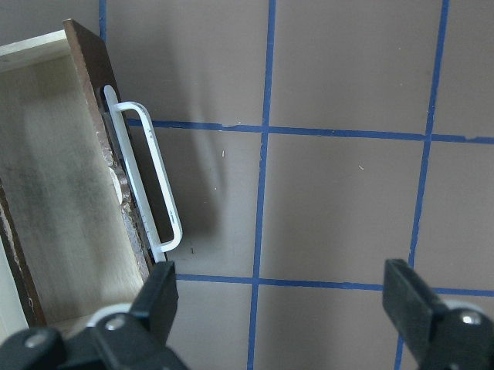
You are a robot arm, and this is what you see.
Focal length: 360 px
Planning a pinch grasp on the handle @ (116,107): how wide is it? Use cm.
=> Approximately 3.8 centimeters
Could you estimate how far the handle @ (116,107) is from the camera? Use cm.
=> Approximately 36.6 centimeters
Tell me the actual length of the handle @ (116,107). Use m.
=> Approximately 0.160 meters
